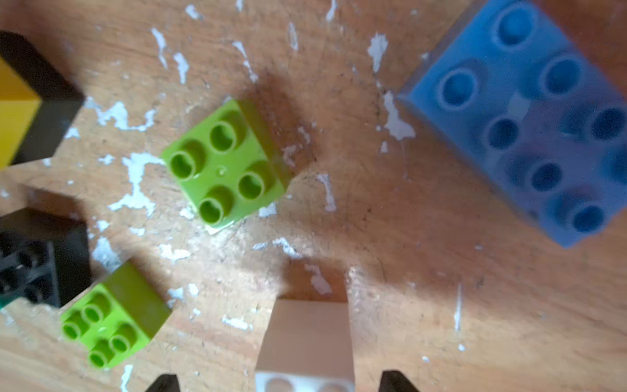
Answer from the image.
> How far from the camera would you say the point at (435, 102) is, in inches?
I'd say 3.4 in.
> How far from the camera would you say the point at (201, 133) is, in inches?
I'd estimate 3.6 in.
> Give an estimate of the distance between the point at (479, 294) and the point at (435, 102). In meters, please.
Estimated: 0.074 m.
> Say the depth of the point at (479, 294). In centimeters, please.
The point at (479, 294) sits about 12.1 cm away.
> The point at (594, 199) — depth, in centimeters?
Looks like 8.9 cm.
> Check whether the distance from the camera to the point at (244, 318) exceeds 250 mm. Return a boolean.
false
